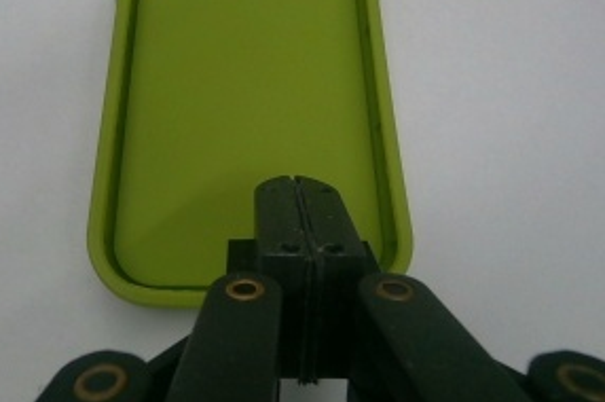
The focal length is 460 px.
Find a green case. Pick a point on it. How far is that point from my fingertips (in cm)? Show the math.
Where the fingertips would meet: pixel (285, 220), depth ≈ 11.4 cm
Green case: pixel (250, 98), depth ≈ 13.3 cm
Ahead = object depth - fingertip depth = 13.3 - 11.4 = 1.9 cm
Right of the fingertips ≈ -0.8 cm
Down from the fingertips ≈ -3.4 cm
Distance = √(ahead² + right² + down²) = √(1.9² + (-0.8)² + (-3.4)²) = 4.0 cm
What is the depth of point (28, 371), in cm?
10.4
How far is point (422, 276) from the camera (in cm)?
11.8
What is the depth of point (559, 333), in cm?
11.4
